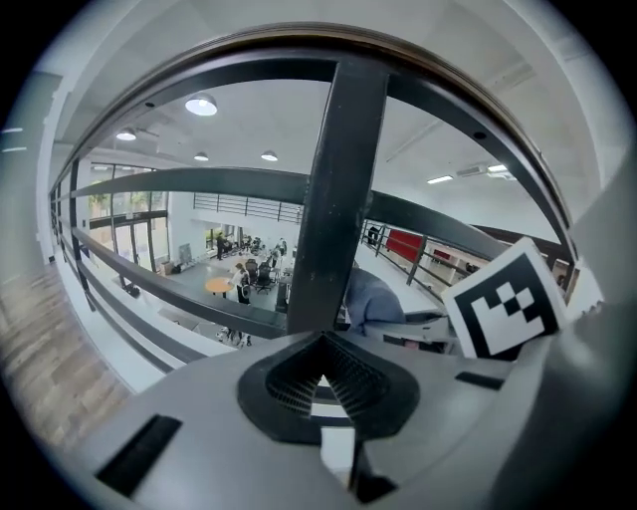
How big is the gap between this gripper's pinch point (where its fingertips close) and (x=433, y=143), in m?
5.262

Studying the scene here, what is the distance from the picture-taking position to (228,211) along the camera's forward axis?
5939 mm

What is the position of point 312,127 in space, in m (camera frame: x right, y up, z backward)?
(-0.308, 4.212, -4.016)

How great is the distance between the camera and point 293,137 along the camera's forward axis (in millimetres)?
4777

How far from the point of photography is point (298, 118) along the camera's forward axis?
357.1 cm

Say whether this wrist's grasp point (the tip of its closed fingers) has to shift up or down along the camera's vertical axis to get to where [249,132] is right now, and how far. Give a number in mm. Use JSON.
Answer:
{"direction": "up", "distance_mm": 4702}

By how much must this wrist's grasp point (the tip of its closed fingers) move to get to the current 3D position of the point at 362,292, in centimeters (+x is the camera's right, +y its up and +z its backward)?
(4.9, 0.3, -9.0)

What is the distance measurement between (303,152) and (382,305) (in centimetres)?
642.3

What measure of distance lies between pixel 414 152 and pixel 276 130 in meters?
4.851

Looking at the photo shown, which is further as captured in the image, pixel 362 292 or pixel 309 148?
pixel 309 148

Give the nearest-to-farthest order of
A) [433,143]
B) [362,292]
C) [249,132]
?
[362,292] → [433,143] → [249,132]

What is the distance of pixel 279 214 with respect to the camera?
6.020 meters

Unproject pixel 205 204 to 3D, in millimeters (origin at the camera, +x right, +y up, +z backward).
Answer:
(-5487, 2417, -5873)

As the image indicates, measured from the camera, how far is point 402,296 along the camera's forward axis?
5.868ft

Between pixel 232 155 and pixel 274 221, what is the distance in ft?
11.155

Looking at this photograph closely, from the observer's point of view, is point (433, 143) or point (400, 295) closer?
point (400, 295)

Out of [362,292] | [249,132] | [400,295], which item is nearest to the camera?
[362,292]

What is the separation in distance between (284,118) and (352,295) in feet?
18.449

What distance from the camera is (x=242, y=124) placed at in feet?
12.327

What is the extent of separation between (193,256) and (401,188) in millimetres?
10433

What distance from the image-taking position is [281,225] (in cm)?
608.3

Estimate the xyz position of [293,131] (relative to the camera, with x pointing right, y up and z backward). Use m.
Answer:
(-1.012, 4.428, -4.425)

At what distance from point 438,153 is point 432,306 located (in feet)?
15.459

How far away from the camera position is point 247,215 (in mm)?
5991

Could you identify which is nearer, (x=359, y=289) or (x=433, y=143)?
(x=359, y=289)

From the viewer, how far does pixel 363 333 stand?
7.22 inches

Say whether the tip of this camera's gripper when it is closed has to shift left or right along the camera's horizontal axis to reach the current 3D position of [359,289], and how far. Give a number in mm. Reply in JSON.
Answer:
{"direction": "right", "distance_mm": 46}
